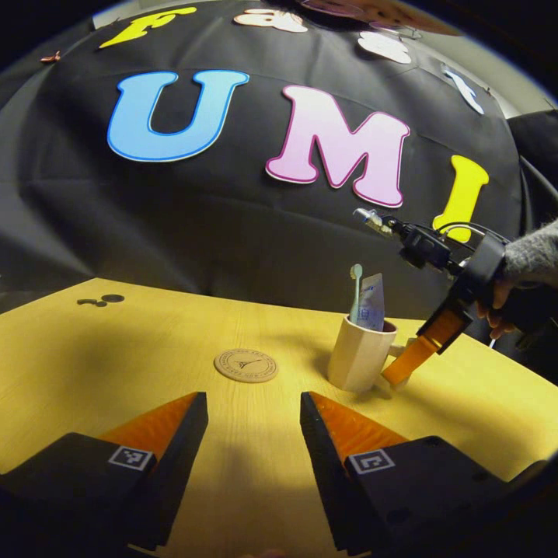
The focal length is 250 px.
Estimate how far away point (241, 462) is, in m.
0.152
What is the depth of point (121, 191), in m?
0.463
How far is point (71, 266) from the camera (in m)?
0.512
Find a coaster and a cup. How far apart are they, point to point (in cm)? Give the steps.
Coaster: pixel (247, 365), depth ≈ 31.1 cm
Cup: pixel (356, 353), depth ≈ 27.2 cm
Gap across the image ≈ 13.4 cm
Depth gap = 31.1 - 27.2 = 3.9 cm
Distance = √(gap across the image² + depth gap²) = √(13.4² + 3.9²) = 14.0 cm
